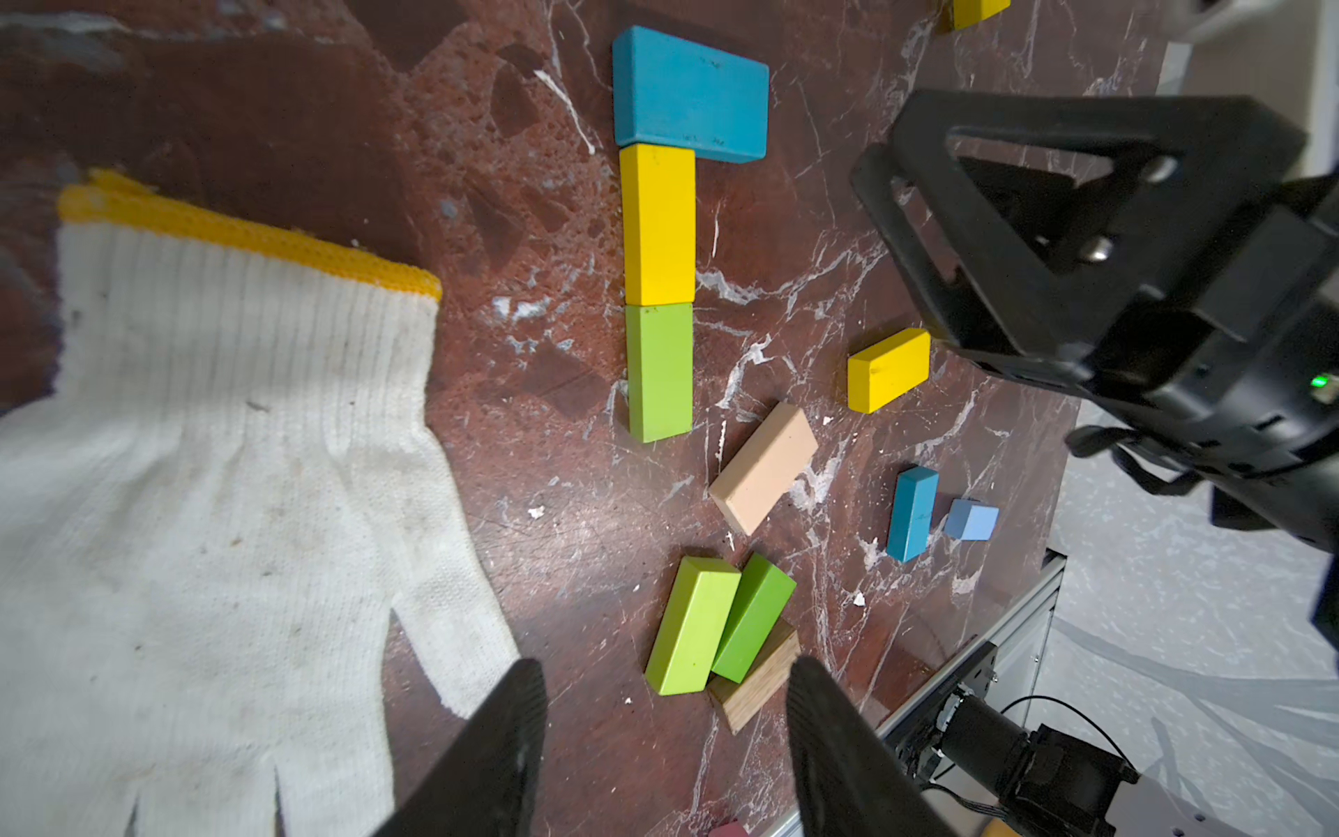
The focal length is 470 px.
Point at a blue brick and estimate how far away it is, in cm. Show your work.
Location: (913, 498)
Edges: (903, 562), (919, 467)
Size in the image = √((919 - 903)² + (562 - 467)²) = 96 px
True size ≈ 6.5 cm
Depth = focal length × true size / size in the image = 470 × 6.5 / 96 = 31.8 cm
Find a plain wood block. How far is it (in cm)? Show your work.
Location: (760, 475)
Edges: (725, 516), (806, 418)
Size in the image = √((806 - 725)² + (516 - 418)²) = 127 px
True size ≈ 6.2 cm
Depth = focal length × true size / size in the image = 470 × 6.2 / 127 = 22.9 cm
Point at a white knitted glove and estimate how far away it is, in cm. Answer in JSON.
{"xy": [230, 503], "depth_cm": 12.1}
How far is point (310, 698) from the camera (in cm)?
14.5
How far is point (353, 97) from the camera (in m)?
0.12
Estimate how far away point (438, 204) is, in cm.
13.9
